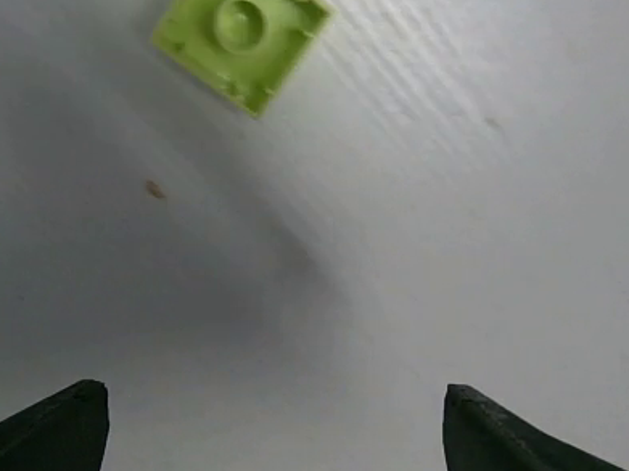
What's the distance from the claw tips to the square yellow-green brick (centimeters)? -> 9.8 centimetres
